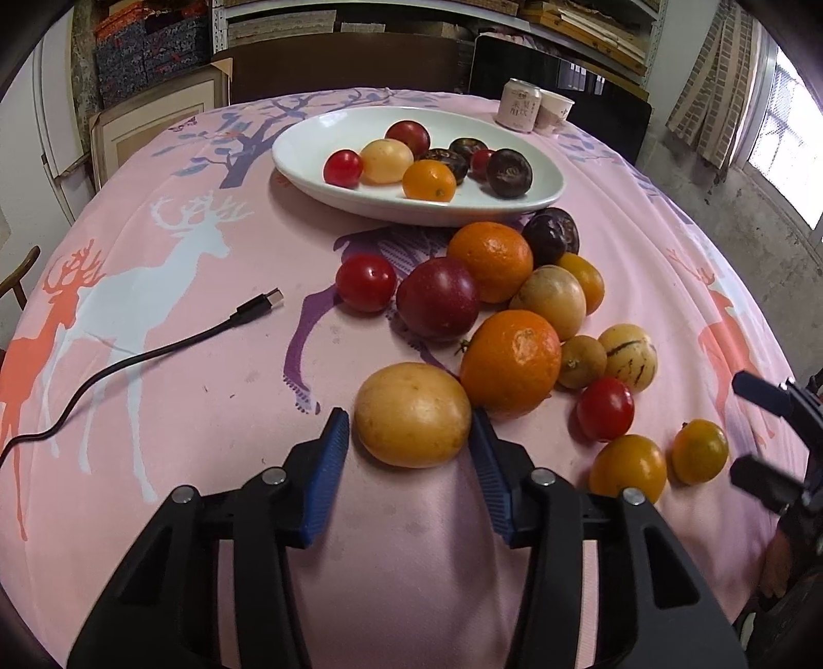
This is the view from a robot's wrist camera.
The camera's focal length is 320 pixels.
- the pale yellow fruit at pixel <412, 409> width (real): 4.2 centimeters
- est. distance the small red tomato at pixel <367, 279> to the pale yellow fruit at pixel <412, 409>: 7.0 centimeters
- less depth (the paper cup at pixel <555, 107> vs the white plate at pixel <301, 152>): the white plate
